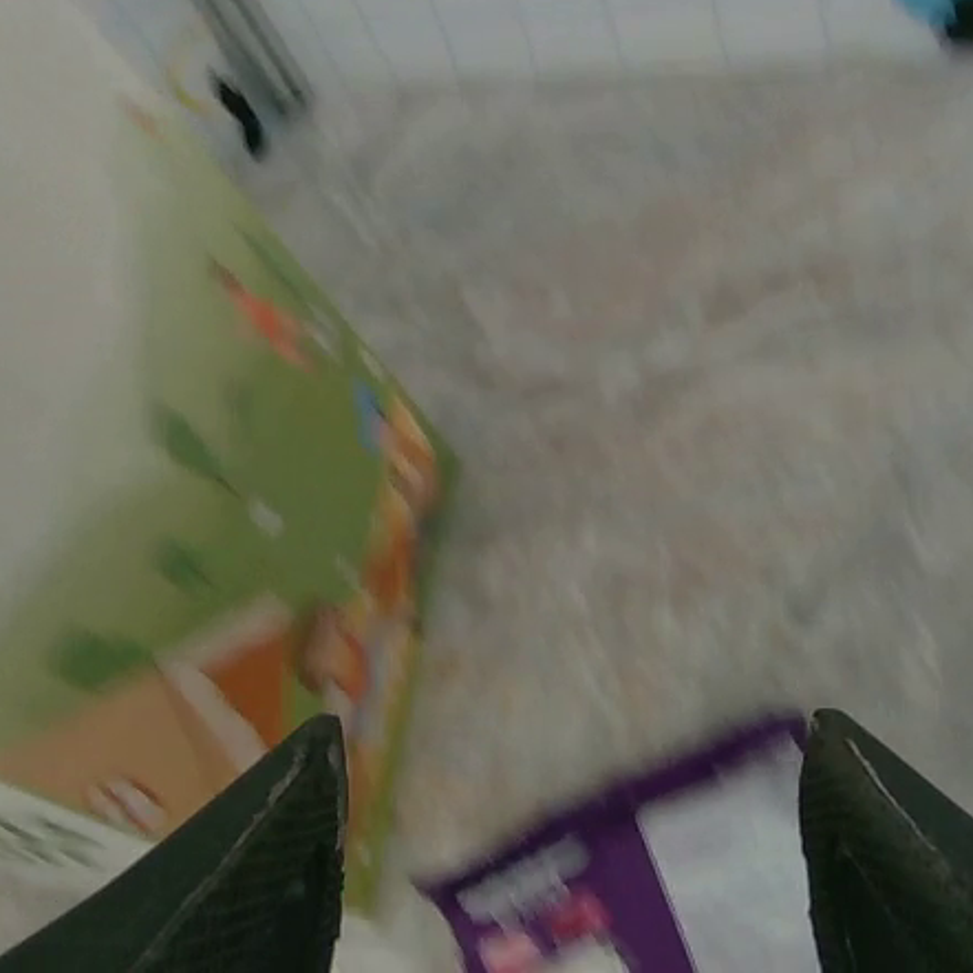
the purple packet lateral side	Right.
